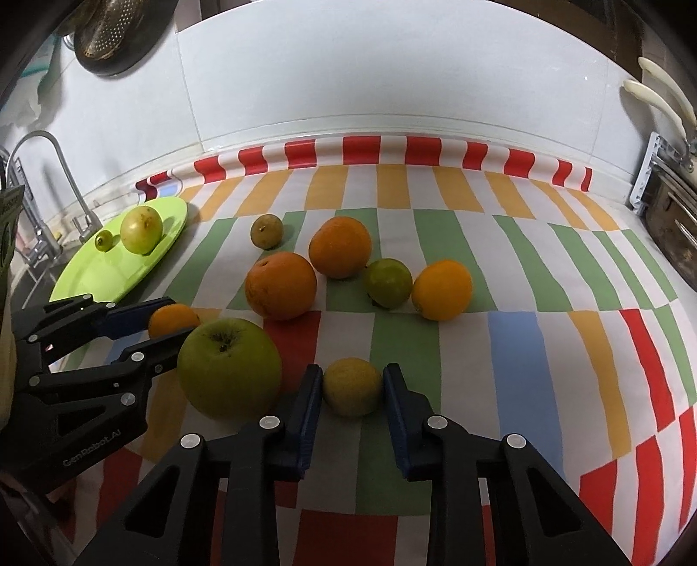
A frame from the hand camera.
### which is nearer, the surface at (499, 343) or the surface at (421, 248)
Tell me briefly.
The surface at (499, 343) is nearer.

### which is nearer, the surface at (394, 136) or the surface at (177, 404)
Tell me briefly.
The surface at (177, 404) is nearer.

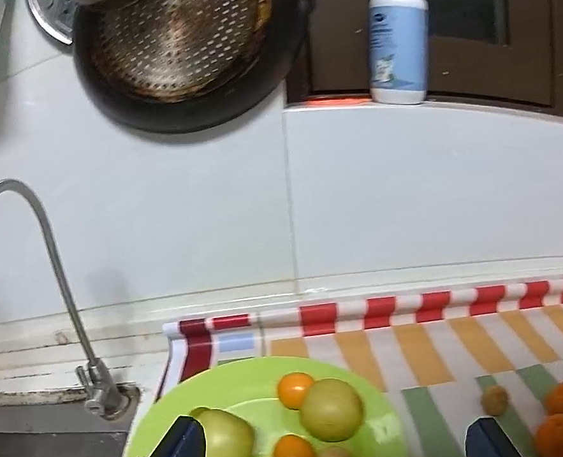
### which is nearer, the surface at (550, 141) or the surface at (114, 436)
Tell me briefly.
The surface at (114, 436) is nearer.

